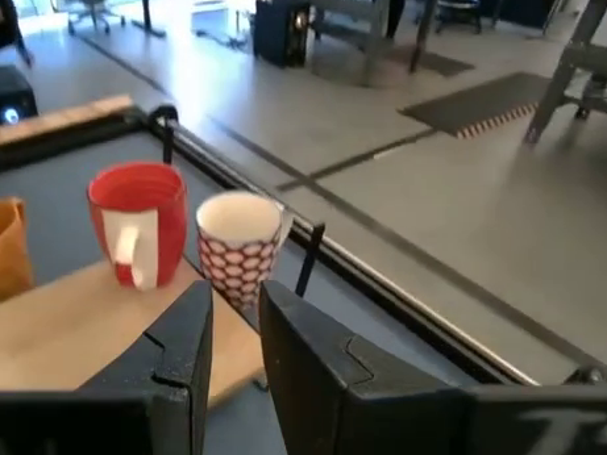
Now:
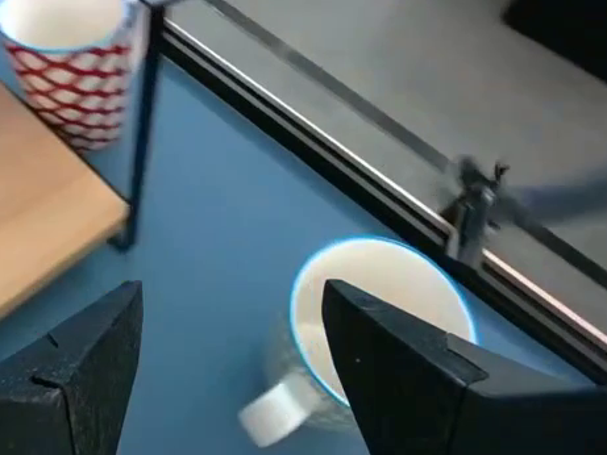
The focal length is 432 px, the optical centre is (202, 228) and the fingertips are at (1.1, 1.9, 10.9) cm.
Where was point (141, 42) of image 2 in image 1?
[284, 237]
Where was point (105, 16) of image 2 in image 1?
[268, 220]
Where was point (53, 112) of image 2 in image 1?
[222, 281]
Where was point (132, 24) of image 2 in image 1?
[281, 225]
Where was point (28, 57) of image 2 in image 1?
[215, 244]
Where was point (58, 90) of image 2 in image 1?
[229, 266]
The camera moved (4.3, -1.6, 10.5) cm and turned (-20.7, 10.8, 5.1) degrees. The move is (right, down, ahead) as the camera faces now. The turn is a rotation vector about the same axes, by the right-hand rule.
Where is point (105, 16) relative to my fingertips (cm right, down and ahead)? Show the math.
In image 1: (268, 220)
Lens distortion: small
Corrected for the turn = (268, 220) rotated by (20.7, -10.8, -5.1) degrees = (179, 54)
Parallax in x = 179 - 105 = 74 px
Pixels from centre = 179 - 202 = -23 px
Depth = (focal length × move right - pixels from centre × move ahead) / parallax = (432 × 4.3 - (-23) × 10.5) / 74 = (1857.6 - (-241.5)) / 74 = 2099.1 / 74 = 28.4 cm
Right of the camera ≈ -6.4 cm
Down from the camera ≈ -14.1 cm
From the fingertips = (right, down, depth) - fingertips = (-6.4, -14.1, 28.4) - (1.1, 1.9, 10.9) = (-7.5, -16.0, 17.5) cm
If I closed now, would that point be between the fingertips? no
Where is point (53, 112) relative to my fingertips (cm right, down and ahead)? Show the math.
In image 1: (222, 281)
Lens distortion: small
Corrected for the turn = (222, 281) rotated by (20.7, -10.8, -5.1) degrees = (136, 124)
Parallax in x = 136 - 53 = 83 px
Pixels from centre = 136 - 202 = -66 px
Depth = (focal length × move right - pixels from centre × move ahead) / parallax = (432 × 4.3 - (-66) × 10.5) / 83 = (1857.6 - (-693)) / 83 = 2550.6 / 83 = 30.7 cm
Right of the camera = (x - centre x) × depth / focal length = (53 - 202) × 30.7 / 432 = -10.6 cm
Down from the camera = (y - centre y) × depth / focal length = (112 - 228) × 30.7 / 432 = -8.2 cm
From the fingertips = (right, down, depth) - fingertips = (-10.6, -8.2, 30.7) - (1.1, 1.9, 10.9) = (-11.7, -10.1, 19.8) cm
If I closed now, would that point be between the fingertips? no
